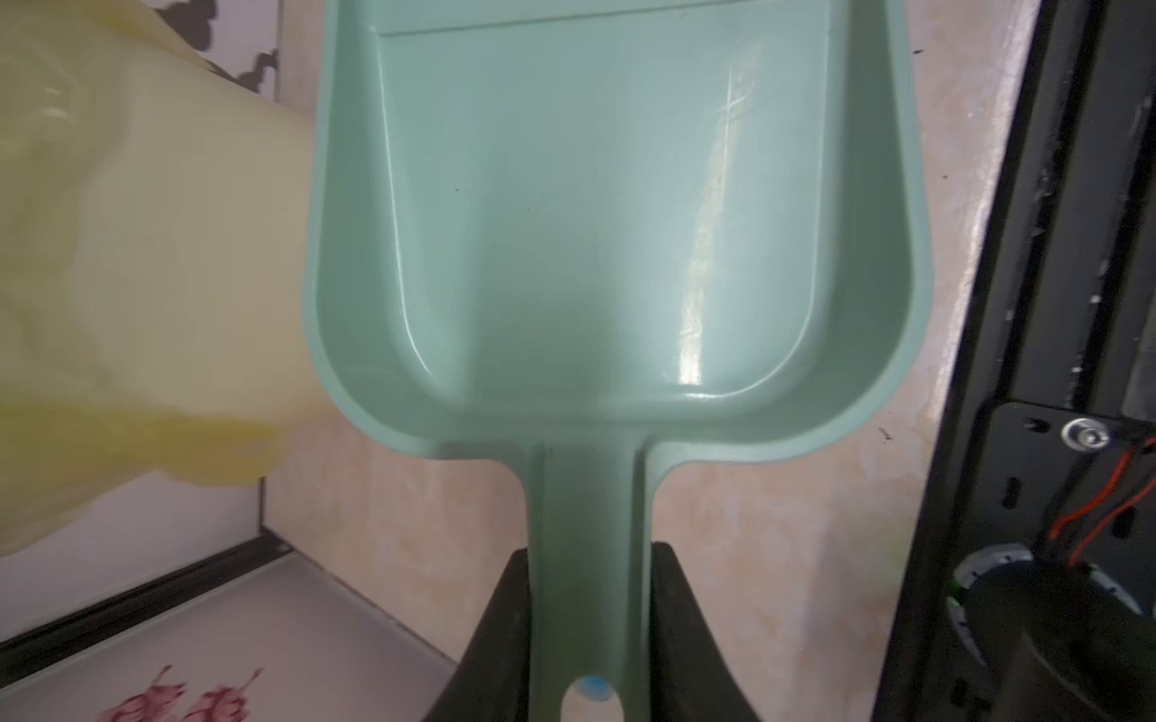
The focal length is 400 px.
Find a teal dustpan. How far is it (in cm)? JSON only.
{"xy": [620, 279], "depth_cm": 11.4}
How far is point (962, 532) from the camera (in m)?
0.201
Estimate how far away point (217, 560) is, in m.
0.540
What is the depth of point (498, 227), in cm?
11.7
